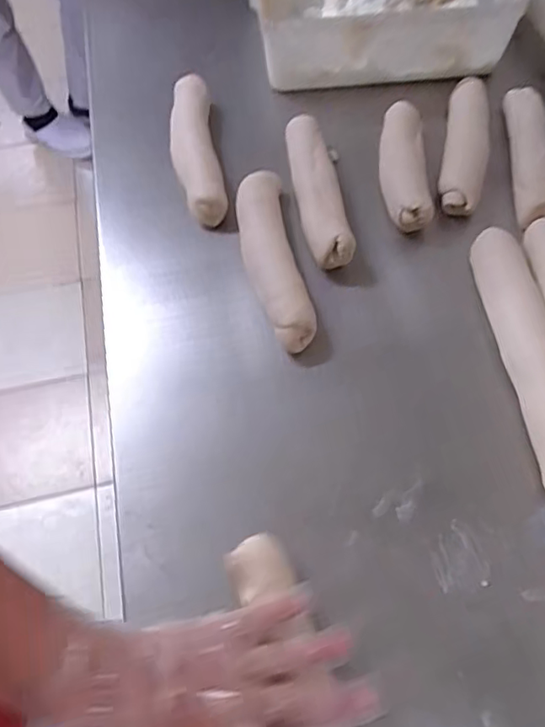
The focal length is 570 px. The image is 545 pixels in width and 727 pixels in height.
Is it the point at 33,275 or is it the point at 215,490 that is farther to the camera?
the point at 33,275

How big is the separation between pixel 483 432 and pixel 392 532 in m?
0.12

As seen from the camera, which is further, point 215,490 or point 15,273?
point 15,273

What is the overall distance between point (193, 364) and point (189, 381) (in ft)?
0.06

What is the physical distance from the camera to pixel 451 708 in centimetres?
42.3

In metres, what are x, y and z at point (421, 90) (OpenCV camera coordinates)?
(0.199, -0.365, 0.740)

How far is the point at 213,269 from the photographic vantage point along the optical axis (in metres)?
0.61

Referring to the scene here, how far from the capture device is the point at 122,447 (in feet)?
1.79

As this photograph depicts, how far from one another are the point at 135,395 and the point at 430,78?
579mm

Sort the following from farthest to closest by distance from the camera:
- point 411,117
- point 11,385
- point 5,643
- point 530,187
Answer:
point 11,385
point 411,117
point 530,187
point 5,643

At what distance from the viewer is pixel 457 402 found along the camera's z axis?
0.52 m

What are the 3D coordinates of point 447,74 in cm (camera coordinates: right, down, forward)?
(24.0, -39.6, 75.7)

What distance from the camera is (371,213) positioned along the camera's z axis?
64.7 cm

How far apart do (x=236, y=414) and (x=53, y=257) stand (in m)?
1.34

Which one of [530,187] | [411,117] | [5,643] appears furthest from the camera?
[411,117]

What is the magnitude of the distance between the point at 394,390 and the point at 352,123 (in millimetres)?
358

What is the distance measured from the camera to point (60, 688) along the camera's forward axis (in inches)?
13.51

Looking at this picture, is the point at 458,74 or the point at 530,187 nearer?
the point at 530,187

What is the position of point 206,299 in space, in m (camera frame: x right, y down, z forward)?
(-0.068, -0.067, 0.594)

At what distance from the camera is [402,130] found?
0.68 meters

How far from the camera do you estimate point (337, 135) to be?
0.70m

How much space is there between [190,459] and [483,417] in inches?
10.68

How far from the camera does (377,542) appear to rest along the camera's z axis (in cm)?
48.2
